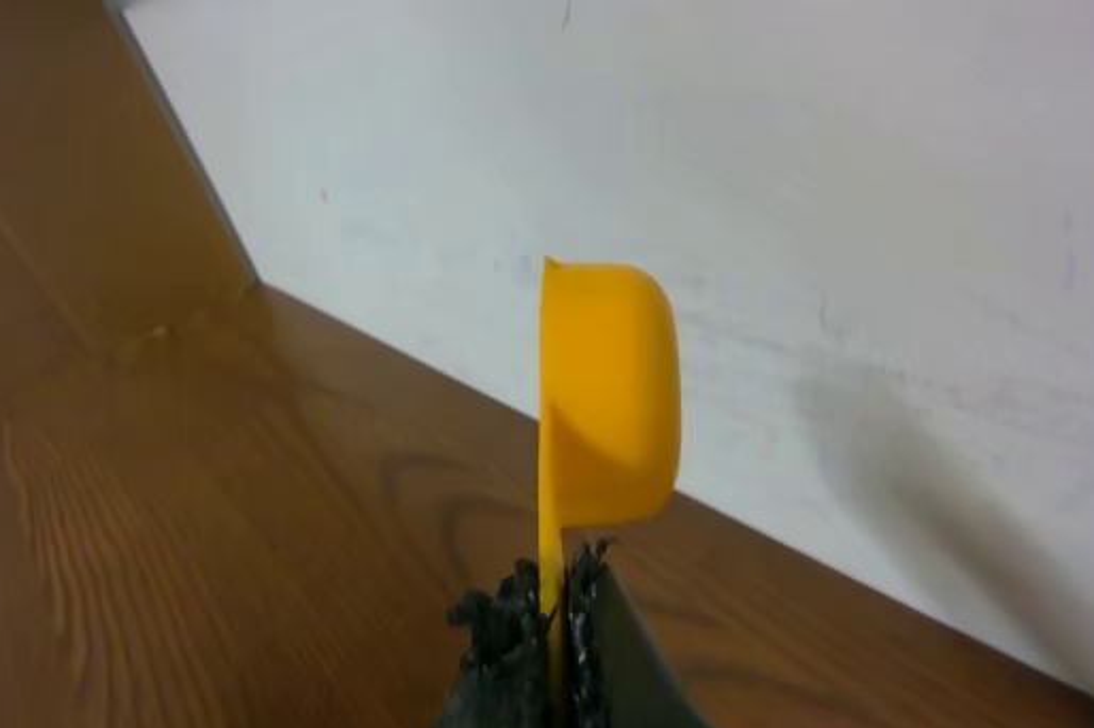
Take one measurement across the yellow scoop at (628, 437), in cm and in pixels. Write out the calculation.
Physical size ≈ 2.1 cm
Opposite edges: (541, 436), (680, 438)
Size in the image = √((680 - 541)² + (438 - 436)²) = 139 px
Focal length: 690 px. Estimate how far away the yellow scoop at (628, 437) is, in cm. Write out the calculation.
Depth = focal length · physical size / size in the image = 690 · 2.1 / 139 = 10.4 cm
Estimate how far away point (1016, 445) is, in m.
0.263
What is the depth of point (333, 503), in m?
0.532
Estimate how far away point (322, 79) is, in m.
0.512
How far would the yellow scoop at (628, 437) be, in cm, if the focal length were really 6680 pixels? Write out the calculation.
Depth = focal length · physical size / size in the image = 6680 · 2.1 / 139 = 100.9 cm
